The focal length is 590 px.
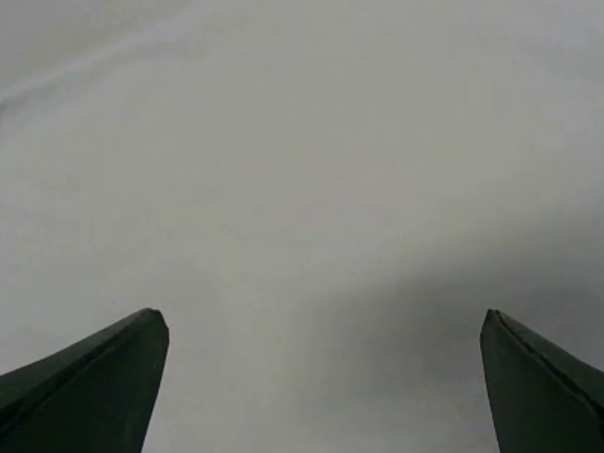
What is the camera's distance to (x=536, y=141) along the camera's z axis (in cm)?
23.3

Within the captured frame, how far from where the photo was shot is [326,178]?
26.1cm

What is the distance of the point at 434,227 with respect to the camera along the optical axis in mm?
250

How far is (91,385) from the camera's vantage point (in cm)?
10.9

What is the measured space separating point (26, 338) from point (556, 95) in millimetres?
286

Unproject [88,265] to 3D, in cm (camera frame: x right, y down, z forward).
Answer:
(-10.7, 2.0, 30.4)

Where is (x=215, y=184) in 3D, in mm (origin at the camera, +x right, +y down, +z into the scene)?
(-39, -19, 277)

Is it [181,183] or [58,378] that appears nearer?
[58,378]

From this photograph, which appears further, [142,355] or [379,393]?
[379,393]

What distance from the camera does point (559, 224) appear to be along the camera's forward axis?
0.234 metres

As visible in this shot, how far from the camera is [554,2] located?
0.738ft

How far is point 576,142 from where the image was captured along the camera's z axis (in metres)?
0.228

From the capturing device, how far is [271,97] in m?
0.264

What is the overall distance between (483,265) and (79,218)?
0.196 meters

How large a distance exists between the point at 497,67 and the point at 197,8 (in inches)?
5.22

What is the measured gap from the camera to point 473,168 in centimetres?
24.2

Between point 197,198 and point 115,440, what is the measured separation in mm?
171

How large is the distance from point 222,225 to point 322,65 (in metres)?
0.085

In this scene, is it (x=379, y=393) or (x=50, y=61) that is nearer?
(x=379, y=393)

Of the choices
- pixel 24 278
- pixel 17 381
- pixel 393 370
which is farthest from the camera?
pixel 24 278

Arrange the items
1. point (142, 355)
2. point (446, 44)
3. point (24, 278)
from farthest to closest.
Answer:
1. point (24, 278)
2. point (446, 44)
3. point (142, 355)

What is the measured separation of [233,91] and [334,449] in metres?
0.173

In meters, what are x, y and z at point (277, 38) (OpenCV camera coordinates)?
(-0.010, -0.080, 0.260)
